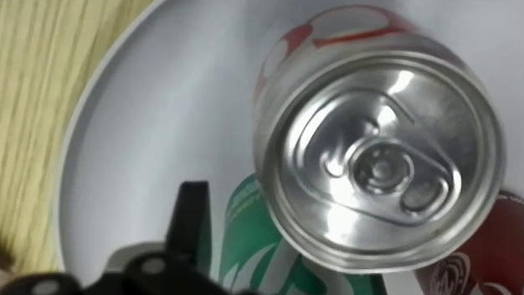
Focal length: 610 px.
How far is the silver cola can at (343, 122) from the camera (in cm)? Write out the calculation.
True size ≈ 5.3 cm
Edges: (255, 124), (497, 120)
Size in pixels = √((497 - 255)² + (124 - 120)²) = 242 px
Distance = focal length · true size / size in pixels = 610 · 5.3 / 242 = 13.4 cm
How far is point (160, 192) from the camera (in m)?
0.25
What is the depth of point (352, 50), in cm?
12.8
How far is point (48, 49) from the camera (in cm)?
23.3
